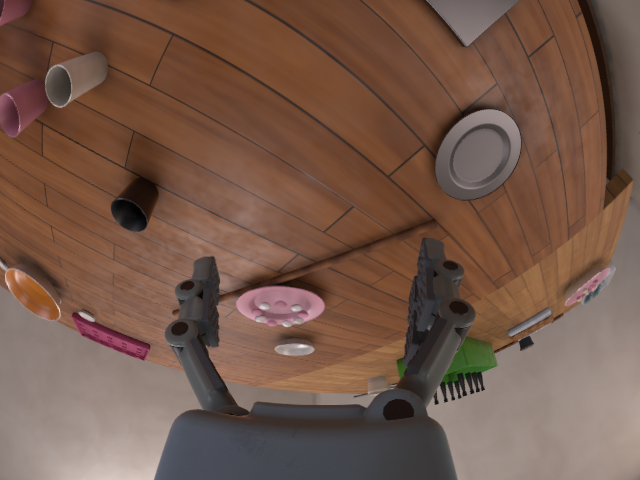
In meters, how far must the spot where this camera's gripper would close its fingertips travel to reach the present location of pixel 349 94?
0.177

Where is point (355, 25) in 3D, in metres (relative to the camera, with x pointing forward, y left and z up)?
(0.164, -0.031, 0.189)

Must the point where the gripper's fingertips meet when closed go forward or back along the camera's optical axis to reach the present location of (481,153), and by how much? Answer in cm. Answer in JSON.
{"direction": "forward", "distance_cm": 11.4}

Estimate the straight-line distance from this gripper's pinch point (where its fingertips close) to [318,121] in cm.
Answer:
16.6

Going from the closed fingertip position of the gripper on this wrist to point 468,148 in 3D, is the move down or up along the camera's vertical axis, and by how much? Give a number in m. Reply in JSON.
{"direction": "up", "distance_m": 0.128}

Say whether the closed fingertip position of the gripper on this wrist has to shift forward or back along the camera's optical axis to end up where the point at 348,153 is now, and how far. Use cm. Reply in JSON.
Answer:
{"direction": "forward", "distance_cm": 12.2}

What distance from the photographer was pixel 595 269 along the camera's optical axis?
524 mm

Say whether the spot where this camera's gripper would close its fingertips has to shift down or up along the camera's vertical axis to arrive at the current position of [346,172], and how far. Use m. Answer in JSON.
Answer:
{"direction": "up", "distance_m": 0.096}

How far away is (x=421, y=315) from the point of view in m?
0.092

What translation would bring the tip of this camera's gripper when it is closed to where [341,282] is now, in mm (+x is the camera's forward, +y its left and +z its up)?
(312, -42, -60)

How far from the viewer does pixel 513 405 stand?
1.152 m

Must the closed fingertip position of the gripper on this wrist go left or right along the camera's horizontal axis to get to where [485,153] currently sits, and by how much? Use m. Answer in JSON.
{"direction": "right", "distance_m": 0.211}

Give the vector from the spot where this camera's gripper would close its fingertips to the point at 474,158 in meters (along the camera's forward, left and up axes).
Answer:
(0.120, -0.196, 0.120)

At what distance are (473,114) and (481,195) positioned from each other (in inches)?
5.08

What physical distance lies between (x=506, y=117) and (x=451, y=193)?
126 mm

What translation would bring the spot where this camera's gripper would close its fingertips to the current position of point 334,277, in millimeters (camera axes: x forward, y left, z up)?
(299, -28, -49)

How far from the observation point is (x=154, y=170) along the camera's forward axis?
0.846 feet

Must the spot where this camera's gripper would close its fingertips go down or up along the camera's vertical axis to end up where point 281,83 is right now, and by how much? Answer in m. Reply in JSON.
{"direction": "up", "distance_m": 0.165}

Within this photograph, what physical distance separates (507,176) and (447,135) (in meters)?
0.130

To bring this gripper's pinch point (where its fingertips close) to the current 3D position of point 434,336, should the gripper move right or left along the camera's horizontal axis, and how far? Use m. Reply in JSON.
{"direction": "right", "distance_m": 0.039}
